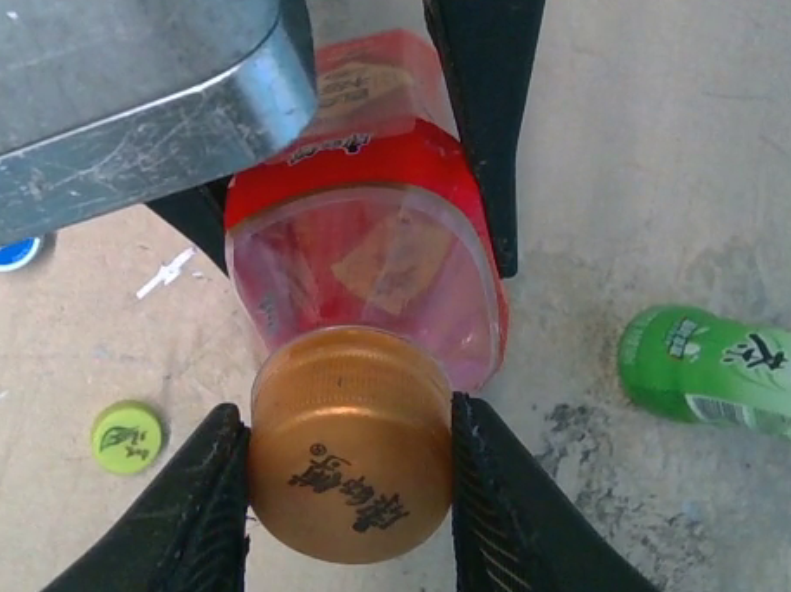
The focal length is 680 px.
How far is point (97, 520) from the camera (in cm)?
29.8
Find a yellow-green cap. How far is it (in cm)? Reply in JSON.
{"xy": [127, 435], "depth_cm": 29.4}
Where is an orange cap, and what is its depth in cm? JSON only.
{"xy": [350, 447], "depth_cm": 8.9}
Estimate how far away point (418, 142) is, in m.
0.131
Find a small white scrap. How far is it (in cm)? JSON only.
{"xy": [170, 270], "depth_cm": 31.2}
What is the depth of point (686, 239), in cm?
42.8
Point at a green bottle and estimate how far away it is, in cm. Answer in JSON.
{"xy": [696, 366], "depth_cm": 35.2}
